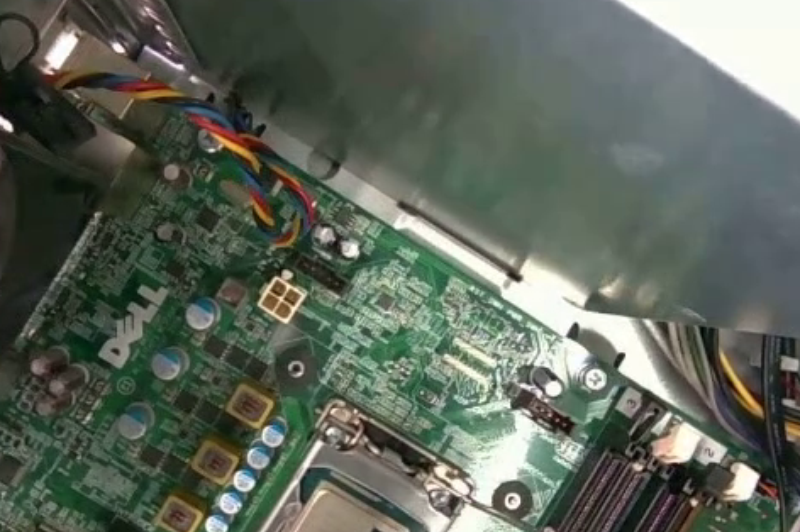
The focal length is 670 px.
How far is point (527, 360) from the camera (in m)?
0.200
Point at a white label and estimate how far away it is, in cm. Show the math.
Position in the image: (129, 327)
Opposite edges: (109, 362), (153, 290)
Size in the image = √((153 − 109)² + (362 − 290)²) = 84 px
Physical size ≈ 2.4 cm
Distance = focal length × physical size ÷ size in the image = 670 × 2.4 ÷ 84 = 19.1 cm
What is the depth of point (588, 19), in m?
0.061
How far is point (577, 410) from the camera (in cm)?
20.2
